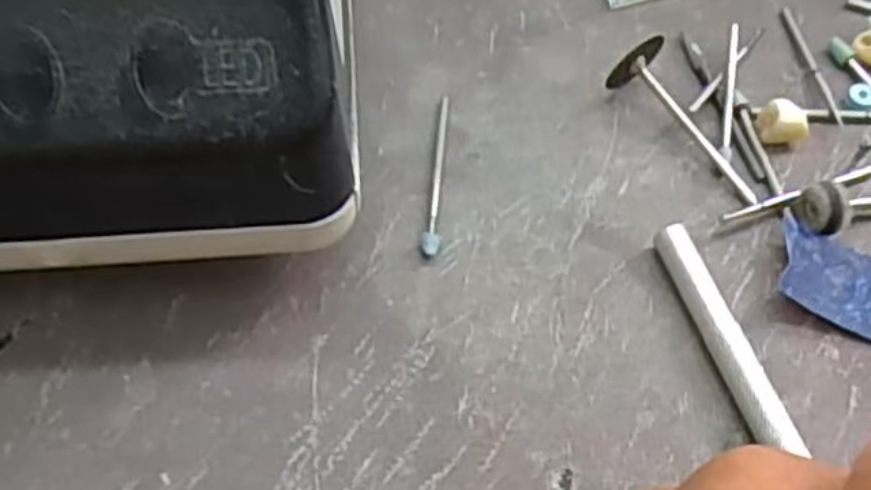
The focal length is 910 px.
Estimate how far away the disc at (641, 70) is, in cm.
21.7
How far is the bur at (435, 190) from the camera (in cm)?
21.2
